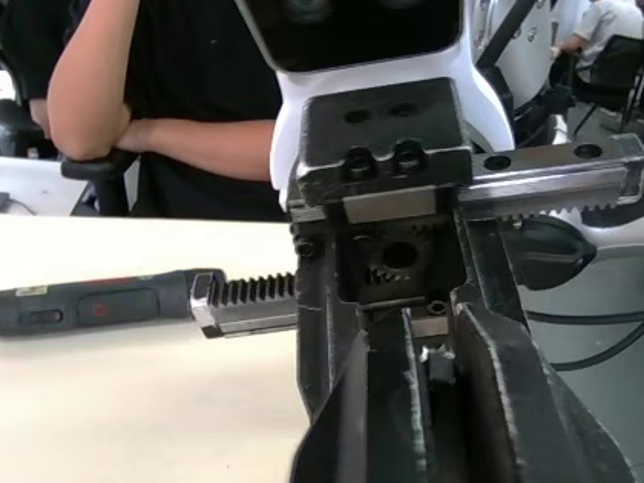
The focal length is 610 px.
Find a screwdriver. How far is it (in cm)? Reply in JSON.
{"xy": [82, 305], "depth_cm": 43.4}
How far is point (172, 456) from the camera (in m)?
0.357
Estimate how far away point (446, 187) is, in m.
0.127
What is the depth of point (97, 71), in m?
0.858
